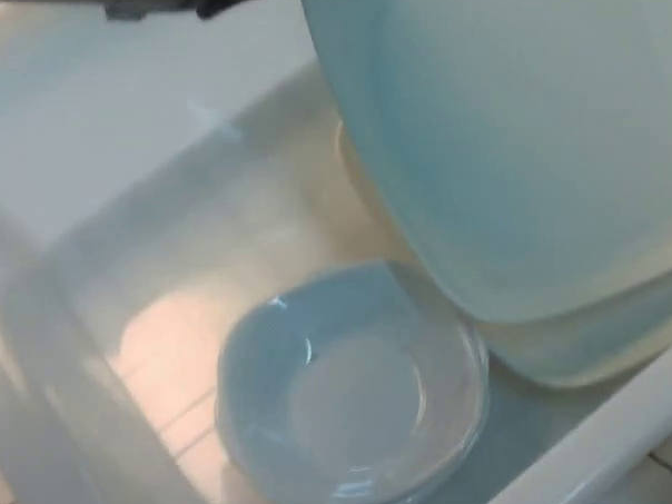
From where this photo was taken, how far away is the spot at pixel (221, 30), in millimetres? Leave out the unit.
623

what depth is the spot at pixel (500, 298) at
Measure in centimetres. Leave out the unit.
51.8

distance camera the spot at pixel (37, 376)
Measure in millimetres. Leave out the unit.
435

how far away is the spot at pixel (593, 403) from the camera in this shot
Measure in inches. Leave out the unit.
19.5

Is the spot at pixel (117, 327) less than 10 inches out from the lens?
no

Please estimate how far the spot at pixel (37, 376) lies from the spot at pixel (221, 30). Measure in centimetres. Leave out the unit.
26.9

